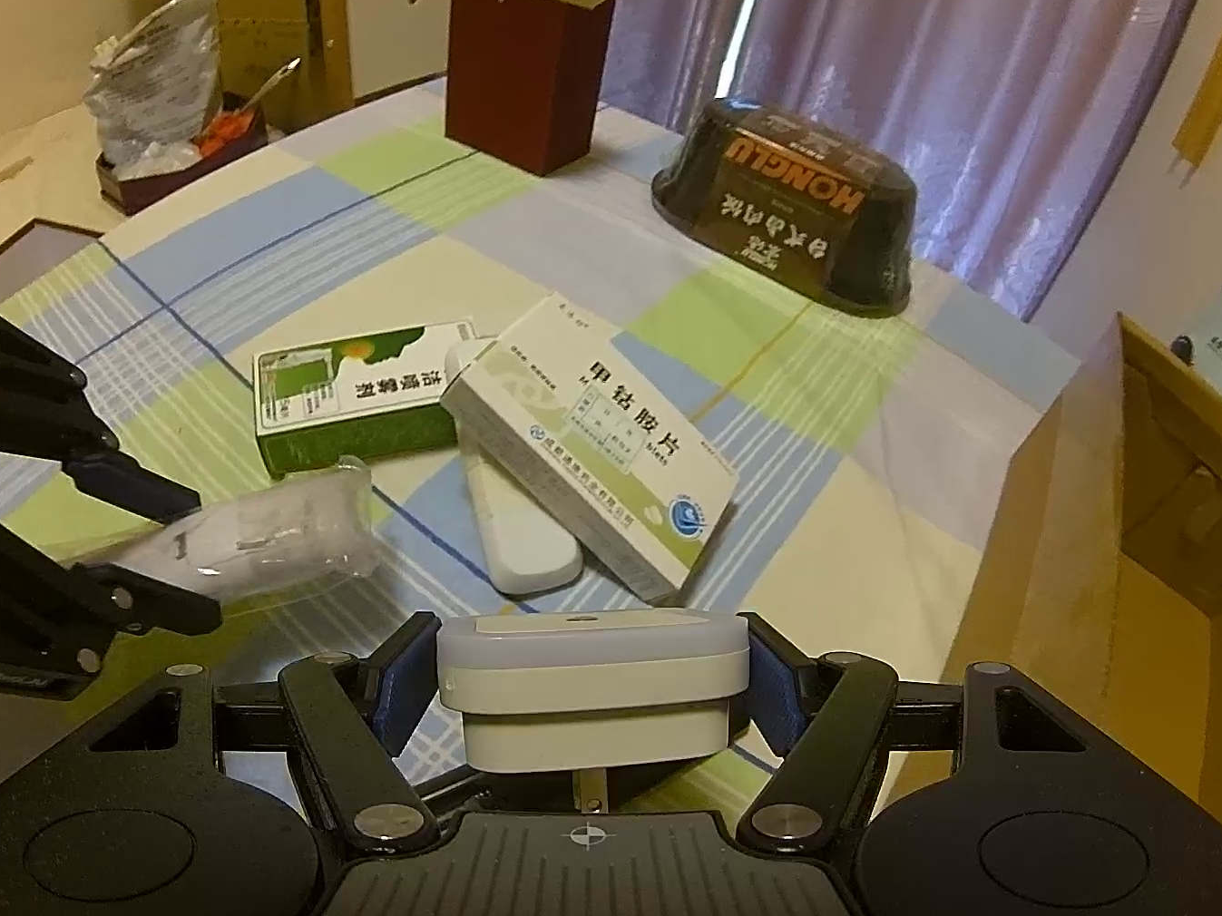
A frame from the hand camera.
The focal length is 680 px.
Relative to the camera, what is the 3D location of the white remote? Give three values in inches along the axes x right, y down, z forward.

[-0.9, 1.3, 10.5]

